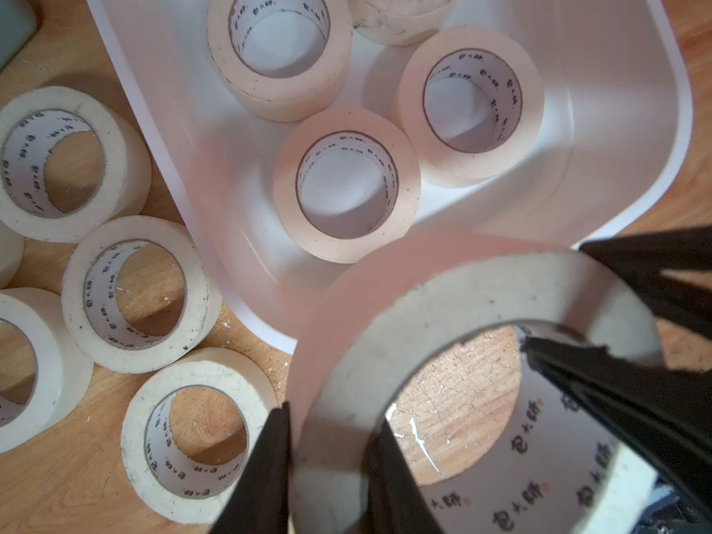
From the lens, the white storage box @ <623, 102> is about 218mm away.
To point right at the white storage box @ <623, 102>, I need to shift 213mm right and 77mm up.
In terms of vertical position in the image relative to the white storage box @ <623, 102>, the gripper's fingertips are further down.
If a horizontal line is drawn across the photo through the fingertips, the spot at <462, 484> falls below it.
